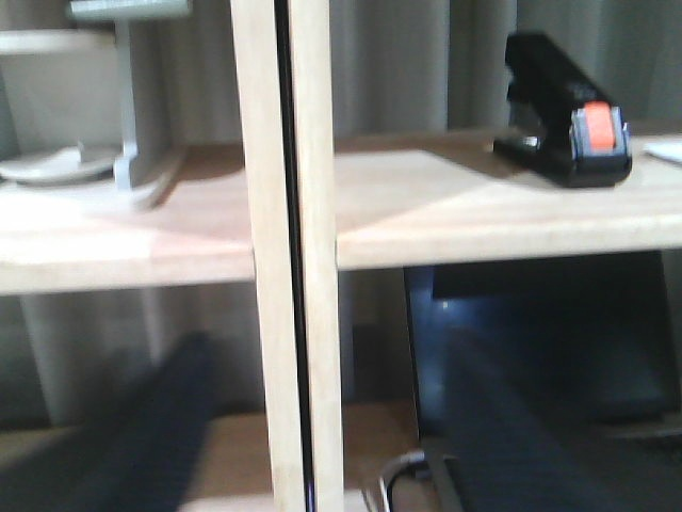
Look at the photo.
Query: Where in the image can you see a shelf post?
Result: <287, 256>
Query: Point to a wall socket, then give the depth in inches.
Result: Not found
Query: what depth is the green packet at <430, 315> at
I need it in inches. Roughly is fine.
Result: Not in view
